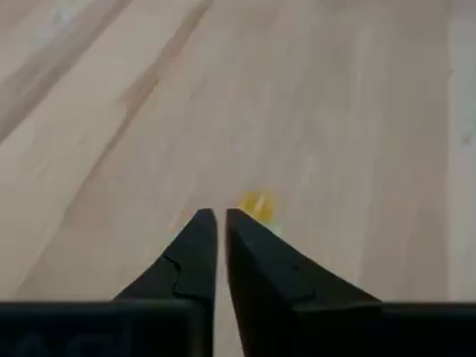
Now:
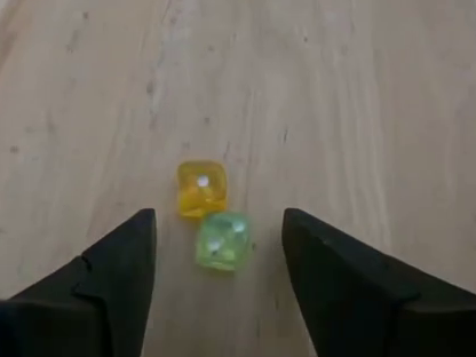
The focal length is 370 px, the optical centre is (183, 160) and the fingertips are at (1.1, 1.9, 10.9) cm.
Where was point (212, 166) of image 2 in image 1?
[265, 195]
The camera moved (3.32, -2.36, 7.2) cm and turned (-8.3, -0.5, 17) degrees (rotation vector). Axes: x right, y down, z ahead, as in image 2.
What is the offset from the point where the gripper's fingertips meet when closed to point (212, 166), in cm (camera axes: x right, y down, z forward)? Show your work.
Match in image 1: (265, 195)
Lens distortion: small
With the camera's turn undone = (265, 195) rotated by (8.3, 0.5, -17) degrees = (267, 116)
Parallax in x = 267 - 212 = 55 px
Pixels from centre = 267 - 183 = 84 px
Depth = (focal length * move right - pixels from centre * move ahead) / parallax = (370 * 3.32 - 84 * 7.2) / 55 = (1228.4 - 604.8) / 55 = 623.6 / 55 = 11.3 cm
Right of the camera = (x - centre x) * depth / focal length = (212 - 183) * 11.3 / 370 = 0.9 cm
Down from the camera = (y - centre y) * depth / focal length = (166 - 160) * 11.3 / 370 = 0.2 cm
Offset = (right, down, depth) - fingertips = (0.9, 0.2, 11.3) - (1.1, 1.9, 10.9) = (-0.2, -1.7, 0.4) cm
Between the fingers? maybe
